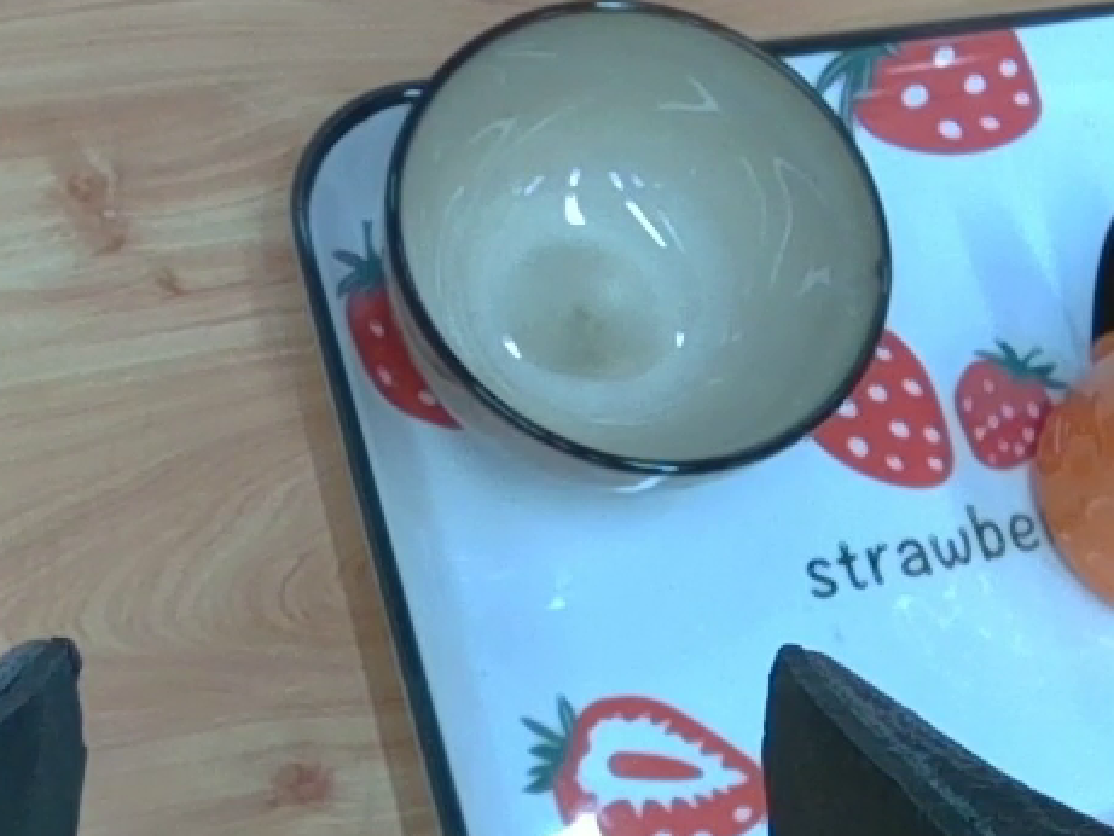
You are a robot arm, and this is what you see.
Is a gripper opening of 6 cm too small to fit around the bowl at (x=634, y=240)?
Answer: Yes.
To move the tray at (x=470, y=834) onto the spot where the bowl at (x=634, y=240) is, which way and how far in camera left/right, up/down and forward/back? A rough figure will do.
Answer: Right by 5 cm, up by 16 cm and forward by 5 cm.
